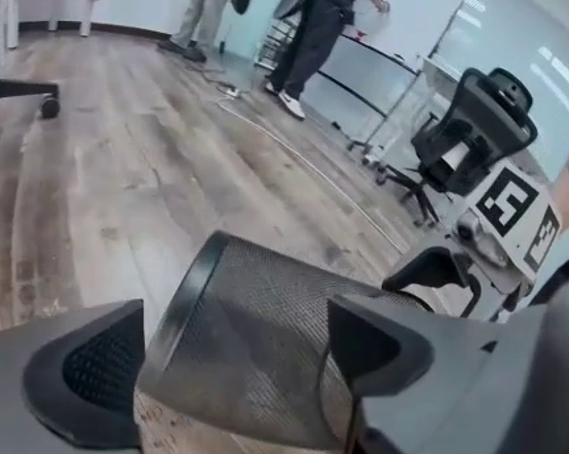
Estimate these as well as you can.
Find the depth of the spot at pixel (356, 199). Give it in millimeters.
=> Approximately 954 millimetres.
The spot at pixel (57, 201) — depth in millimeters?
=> Approximately 216 millimetres.
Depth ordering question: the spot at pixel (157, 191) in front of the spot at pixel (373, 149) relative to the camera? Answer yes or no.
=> Yes.
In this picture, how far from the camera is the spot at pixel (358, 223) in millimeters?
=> Approximately 805 millimetres.
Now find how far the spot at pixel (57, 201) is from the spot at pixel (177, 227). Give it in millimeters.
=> Approximately 245 millimetres.
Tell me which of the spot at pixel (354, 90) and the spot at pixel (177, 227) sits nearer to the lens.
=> The spot at pixel (177, 227).
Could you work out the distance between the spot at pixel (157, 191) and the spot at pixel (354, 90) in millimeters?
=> Approximately 2042 millimetres.
